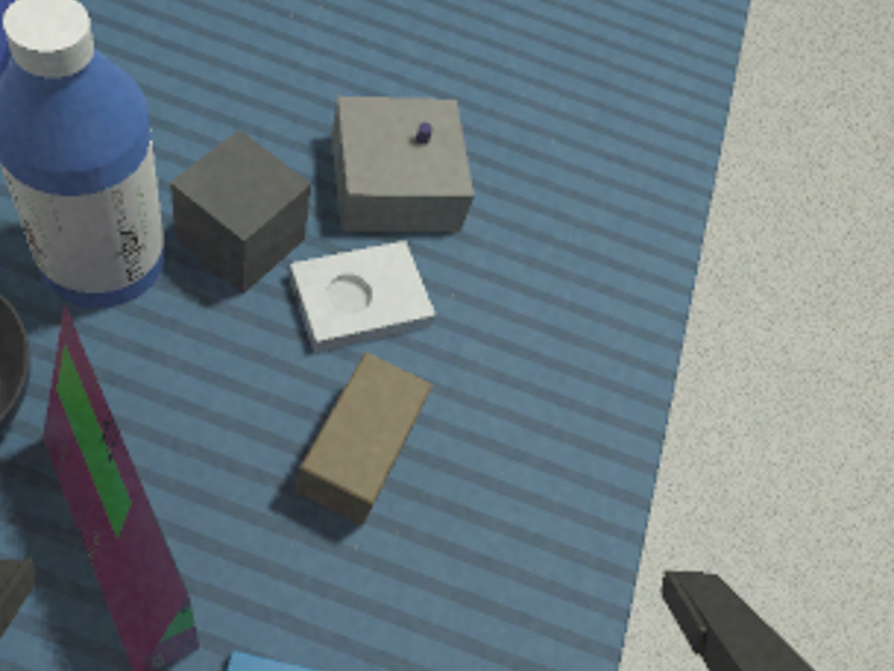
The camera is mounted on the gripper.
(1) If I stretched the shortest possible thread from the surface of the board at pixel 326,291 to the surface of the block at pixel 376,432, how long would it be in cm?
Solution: 2.1
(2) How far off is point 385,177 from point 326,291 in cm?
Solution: 6.9
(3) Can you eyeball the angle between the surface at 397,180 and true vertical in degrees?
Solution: 88
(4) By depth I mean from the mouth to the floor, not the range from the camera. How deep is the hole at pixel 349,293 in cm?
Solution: 0.6
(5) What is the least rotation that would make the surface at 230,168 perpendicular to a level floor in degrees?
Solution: 90
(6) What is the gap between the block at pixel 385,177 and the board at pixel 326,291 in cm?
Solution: 1.4
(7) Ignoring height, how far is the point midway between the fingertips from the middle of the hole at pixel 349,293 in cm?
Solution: 21.2
